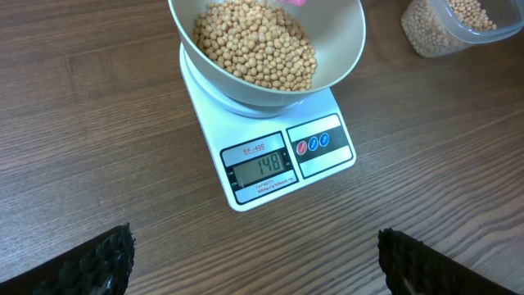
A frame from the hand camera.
[request] How big is the sideways gap from the hand to the white scale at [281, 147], and which way? Give it in inches.
[reply] right 0.8
[request] Where do I need to move, side to side and up and down, to be pointing at the white bowl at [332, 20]? Give it in inches.
[reply] right 2.7, up 2.8
[request] how much distance between gripper fingers and the display
Give it in inches. Number only.
[reply] 6.7
[request] How far does the hand have to reach forward to get level with the white bowl? Give it in inches. Number only.
[reply] 8.8
[request] The white scale — how far ahead of the fingertips along the approach axis? Give it in inches. Number only.
[reply] 6.8
